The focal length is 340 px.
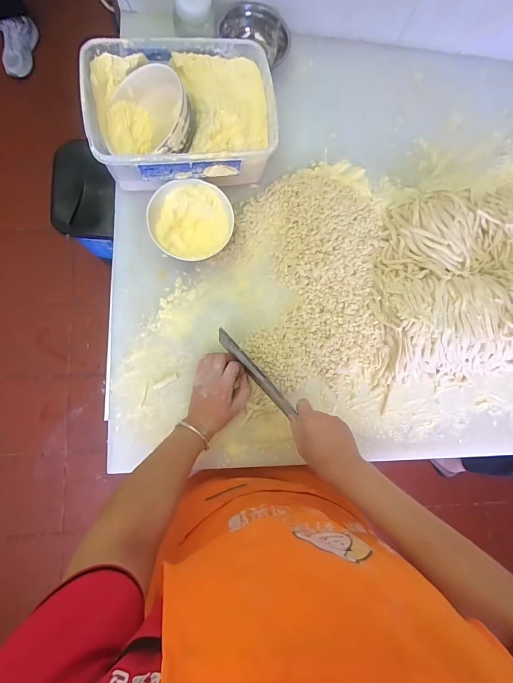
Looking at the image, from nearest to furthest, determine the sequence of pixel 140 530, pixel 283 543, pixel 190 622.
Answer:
pixel 190 622, pixel 283 543, pixel 140 530

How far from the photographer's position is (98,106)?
56.5 centimetres

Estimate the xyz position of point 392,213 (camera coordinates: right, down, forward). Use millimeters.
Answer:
(275, -260, 680)

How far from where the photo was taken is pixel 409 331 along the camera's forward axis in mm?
608

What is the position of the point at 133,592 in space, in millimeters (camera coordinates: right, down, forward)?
(-104, 213, 284)

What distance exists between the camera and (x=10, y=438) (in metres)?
1.27

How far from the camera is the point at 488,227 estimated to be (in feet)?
2.14

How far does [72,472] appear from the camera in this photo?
1.29m

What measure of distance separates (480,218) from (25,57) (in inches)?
70.36

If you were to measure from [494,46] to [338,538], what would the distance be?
998mm

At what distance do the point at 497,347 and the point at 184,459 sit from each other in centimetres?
58.0

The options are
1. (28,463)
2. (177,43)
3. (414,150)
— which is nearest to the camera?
(177,43)

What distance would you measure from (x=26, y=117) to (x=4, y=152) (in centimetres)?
18.0

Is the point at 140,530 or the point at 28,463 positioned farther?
the point at 28,463

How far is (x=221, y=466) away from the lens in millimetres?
609

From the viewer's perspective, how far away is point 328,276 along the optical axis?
2.075ft

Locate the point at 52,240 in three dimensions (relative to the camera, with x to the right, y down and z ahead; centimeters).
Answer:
(-81.5, -40.5, 134.2)

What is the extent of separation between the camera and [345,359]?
2.102 feet

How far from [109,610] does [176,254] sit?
1.549ft

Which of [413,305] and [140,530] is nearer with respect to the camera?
[140,530]

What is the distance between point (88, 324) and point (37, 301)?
0.23 metres

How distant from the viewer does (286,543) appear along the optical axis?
27.9 centimetres

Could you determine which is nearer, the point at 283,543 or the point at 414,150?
the point at 283,543
